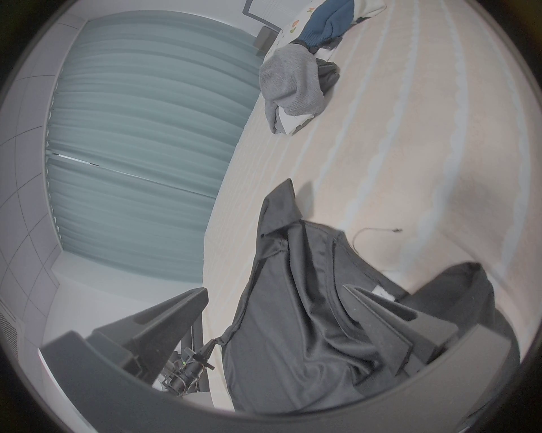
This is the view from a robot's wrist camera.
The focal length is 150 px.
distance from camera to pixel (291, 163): 28.7 centimeters
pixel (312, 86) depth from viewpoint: 19.7 centimeters
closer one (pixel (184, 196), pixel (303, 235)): pixel (303, 235)
